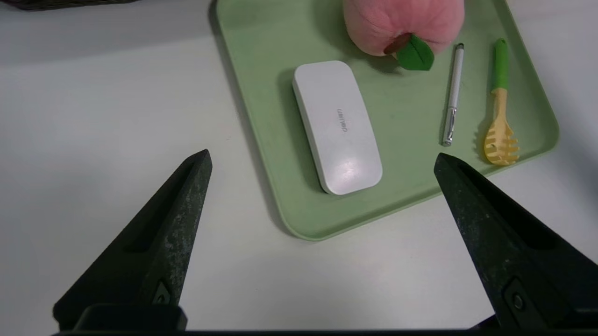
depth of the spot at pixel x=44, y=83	0.253 metres.
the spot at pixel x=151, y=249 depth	0.074 metres.
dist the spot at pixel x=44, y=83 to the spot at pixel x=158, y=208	0.254 metres.
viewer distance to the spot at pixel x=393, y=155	0.323 metres.
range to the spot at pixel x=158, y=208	0.089 metres.
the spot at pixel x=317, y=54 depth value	0.324 metres.
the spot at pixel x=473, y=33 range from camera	0.389 metres.
